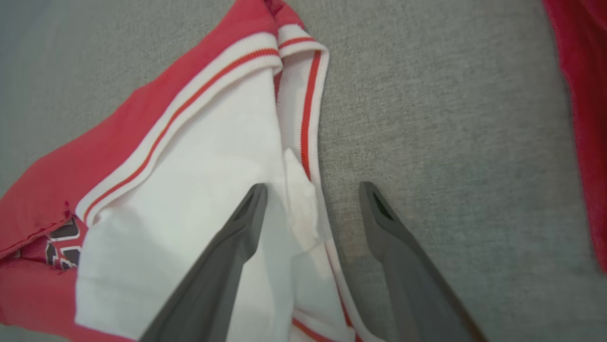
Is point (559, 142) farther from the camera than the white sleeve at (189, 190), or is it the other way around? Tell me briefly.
The white sleeve at (189, 190) lies farther out.
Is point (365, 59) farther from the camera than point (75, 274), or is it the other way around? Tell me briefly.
Point (75, 274) lies farther out.
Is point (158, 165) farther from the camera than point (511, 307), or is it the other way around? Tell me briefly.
Point (158, 165) lies farther out.
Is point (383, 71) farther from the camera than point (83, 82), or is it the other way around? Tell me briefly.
Point (83, 82) lies farther out.
